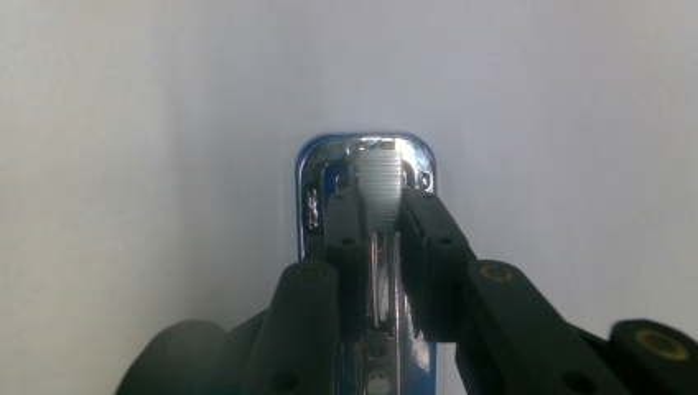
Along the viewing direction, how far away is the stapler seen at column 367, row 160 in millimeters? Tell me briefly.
It's roughly 98 mm from the lens.
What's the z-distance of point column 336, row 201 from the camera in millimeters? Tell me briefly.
94 mm.
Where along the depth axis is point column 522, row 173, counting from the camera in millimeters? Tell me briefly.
It's roughly 152 mm from the lens.
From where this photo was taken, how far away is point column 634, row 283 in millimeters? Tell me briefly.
153 mm, roughly.
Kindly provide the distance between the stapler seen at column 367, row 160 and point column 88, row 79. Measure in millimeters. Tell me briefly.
Just about 133 mm.
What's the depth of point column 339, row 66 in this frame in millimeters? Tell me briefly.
It's roughly 151 mm from the lens.
